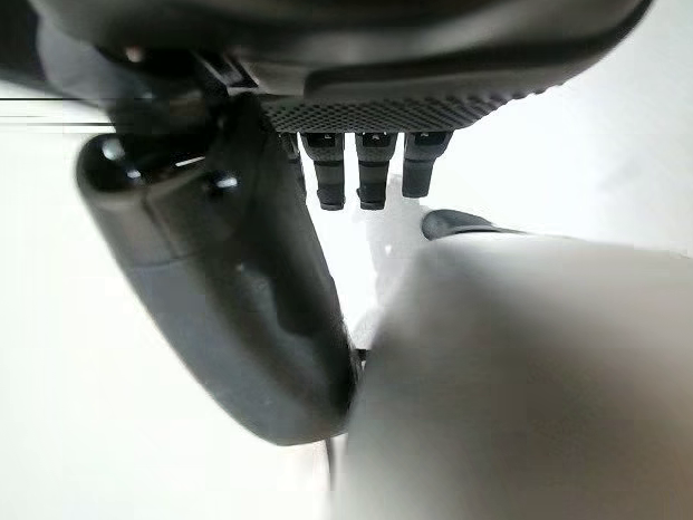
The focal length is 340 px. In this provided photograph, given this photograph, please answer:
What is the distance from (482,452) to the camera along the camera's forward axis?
0.209 ft

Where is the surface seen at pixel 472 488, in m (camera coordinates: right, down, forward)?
(0.022, 0.041, 0.059)

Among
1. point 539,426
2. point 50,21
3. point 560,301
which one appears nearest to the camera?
point 50,21

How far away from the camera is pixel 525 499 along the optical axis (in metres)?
0.063

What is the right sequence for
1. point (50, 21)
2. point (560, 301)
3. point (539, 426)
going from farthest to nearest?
point (560, 301) > point (539, 426) > point (50, 21)

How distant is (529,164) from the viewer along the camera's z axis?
528mm

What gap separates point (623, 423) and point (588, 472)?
0.026m

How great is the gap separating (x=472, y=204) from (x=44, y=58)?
560 mm

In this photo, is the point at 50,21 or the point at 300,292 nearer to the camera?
the point at 50,21

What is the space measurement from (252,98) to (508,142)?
0.567 m

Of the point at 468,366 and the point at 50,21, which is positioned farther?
the point at 468,366

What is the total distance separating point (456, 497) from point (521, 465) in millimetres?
14

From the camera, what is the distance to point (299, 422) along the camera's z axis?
0.271 ft

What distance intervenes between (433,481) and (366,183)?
0.133 m

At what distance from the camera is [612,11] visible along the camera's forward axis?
0.045 m

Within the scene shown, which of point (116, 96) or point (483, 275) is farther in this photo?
point (483, 275)

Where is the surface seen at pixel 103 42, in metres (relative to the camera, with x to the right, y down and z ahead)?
(-0.030, -0.026, 0.042)

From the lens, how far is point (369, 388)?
0.117 metres

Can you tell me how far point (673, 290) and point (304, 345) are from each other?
0.397 ft

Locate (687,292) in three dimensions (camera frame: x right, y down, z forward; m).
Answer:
(0.110, 0.011, 0.109)

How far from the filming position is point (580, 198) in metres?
0.520

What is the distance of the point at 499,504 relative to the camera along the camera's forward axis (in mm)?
59

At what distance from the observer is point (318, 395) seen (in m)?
0.078
